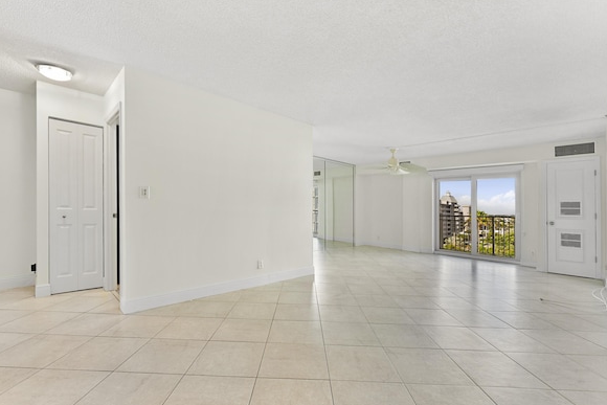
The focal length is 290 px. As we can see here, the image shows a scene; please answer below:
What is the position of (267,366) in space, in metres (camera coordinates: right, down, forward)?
(-0.26, 1.15, 2.02)

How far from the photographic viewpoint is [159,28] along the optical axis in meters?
2.21

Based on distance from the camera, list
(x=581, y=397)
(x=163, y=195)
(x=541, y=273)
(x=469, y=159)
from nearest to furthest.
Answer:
(x=581, y=397)
(x=163, y=195)
(x=541, y=273)
(x=469, y=159)

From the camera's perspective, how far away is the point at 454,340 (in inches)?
98.2

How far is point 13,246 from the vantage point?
3.67m

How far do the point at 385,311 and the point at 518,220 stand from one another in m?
4.67

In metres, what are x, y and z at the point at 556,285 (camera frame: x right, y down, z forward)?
(3.87, 1.27, 4.49)

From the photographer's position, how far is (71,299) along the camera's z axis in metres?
3.29

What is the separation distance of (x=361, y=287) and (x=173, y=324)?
2517 millimetres

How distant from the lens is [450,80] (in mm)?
3065

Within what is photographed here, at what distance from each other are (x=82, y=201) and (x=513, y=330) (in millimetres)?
5029

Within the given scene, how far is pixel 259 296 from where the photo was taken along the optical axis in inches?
140

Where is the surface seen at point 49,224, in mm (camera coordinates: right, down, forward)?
(-3042, 263, 3383)

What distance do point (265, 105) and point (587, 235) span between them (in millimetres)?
5808

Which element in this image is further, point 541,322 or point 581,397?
point 541,322

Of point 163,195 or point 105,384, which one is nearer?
point 105,384

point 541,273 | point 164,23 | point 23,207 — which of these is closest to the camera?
point 164,23

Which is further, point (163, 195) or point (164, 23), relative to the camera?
point (163, 195)

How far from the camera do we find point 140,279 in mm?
2983

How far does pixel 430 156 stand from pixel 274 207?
4.81m

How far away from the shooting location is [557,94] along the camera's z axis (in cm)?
341

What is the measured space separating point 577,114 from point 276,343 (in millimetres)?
4960

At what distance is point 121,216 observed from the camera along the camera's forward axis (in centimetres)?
293
